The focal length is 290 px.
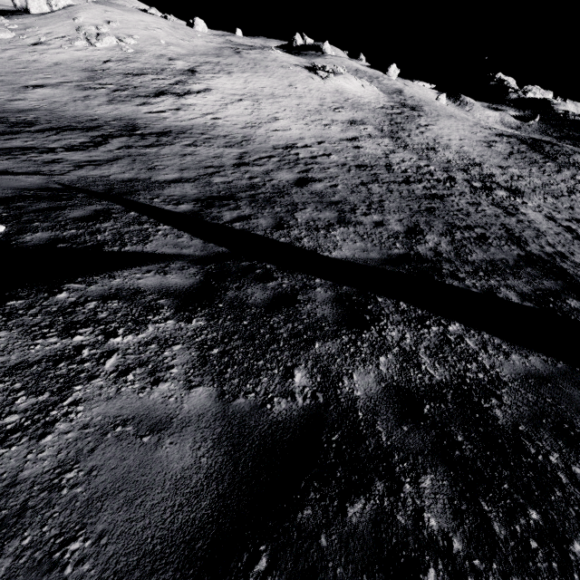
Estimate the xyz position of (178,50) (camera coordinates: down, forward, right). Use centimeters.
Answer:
(-2428, 2938, -1134)

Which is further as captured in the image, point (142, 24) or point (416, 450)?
point (142, 24)

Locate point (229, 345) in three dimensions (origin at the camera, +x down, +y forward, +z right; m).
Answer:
(0.58, 3.03, -0.63)

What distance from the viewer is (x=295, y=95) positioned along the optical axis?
1104 inches

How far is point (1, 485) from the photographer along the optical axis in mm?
1456

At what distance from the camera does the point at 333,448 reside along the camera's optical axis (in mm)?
2074

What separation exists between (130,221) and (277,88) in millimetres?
28385

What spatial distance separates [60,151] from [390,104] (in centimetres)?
3855

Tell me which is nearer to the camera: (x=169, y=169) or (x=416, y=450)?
(x=416, y=450)

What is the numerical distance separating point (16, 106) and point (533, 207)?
91.2ft

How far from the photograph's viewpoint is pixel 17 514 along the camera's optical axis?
1358mm

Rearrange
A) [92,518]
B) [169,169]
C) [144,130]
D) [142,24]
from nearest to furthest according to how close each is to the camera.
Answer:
1. [92,518]
2. [169,169]
3. [144,130]
4. [142,24]

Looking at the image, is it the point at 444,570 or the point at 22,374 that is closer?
the point at 444,570

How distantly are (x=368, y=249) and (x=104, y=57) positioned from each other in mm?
30634

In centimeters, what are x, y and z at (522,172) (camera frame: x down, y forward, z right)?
(-887, 2192, 1757)

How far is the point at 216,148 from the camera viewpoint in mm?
14617

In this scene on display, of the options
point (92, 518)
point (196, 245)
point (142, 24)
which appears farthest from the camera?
point (142, 24)

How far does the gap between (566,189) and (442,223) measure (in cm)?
1771

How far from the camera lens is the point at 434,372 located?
10.4 ft

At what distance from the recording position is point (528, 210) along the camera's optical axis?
1408cm

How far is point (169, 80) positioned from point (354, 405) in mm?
29276

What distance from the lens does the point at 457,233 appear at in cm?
916

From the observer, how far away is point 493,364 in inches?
137
